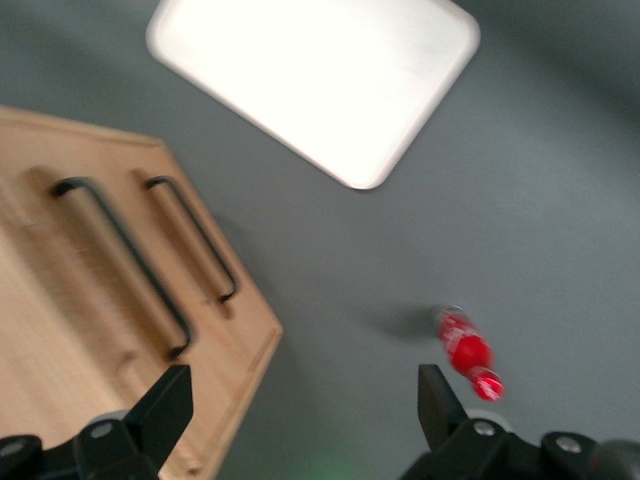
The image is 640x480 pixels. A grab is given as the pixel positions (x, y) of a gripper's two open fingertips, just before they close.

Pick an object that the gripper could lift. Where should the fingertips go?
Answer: [[465, 397], [497, 359]]

